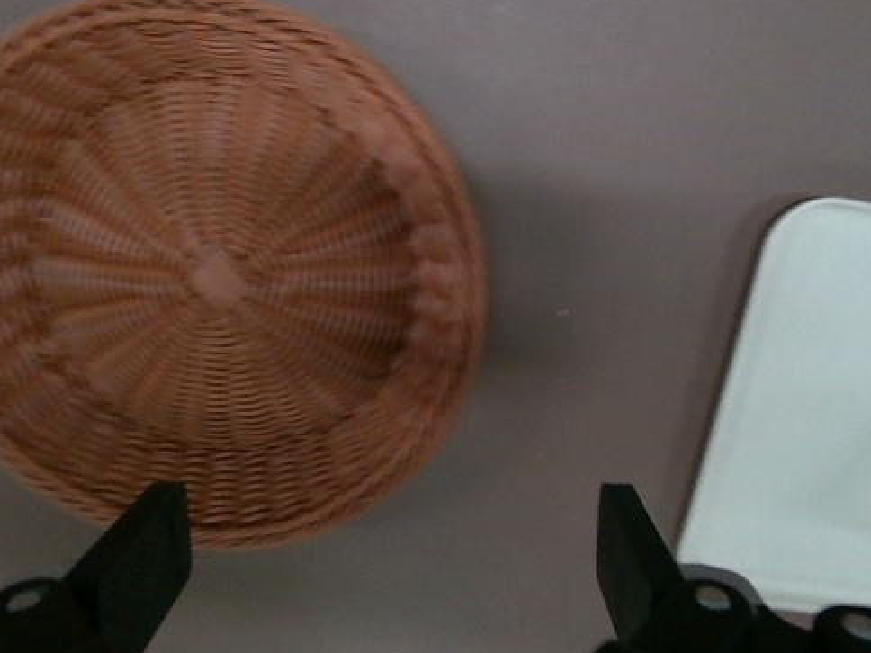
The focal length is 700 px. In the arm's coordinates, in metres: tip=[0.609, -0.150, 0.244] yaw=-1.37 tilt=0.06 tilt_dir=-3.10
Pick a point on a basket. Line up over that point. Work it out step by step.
Basket: at (191, 247)
Going straight down, the gripper lands at: (429, 277)
Offset right in the picture ≈ -0.133 m
Offset up in the picture ≈ 0.013 m
Picture right, in the arm's axes = (cos(yaw), sin(yaw)) = (cos(-1.37), sin(-1.37)) = (0.199, -0.980)
Picture up, in the arm's axes = (-sin(yaw), cos(yaw)) = (0.980, 0.199)
Move = offset right · picture right + offset up · picture up = -0.133 · (0.199, -0.980) + 0.013 · (0.980, 0.199) = (-0.014, 0.133) m
Target = tip + move = (0.609, -0.150) + (-0.014, 0.133) = (0.595, -0.017) m
Length of the move = √((-0.014)² + 0.133²) = 0.134 m
Lined up before the move (within 0.02 m)? 0.134 ≥ 0.02, so no
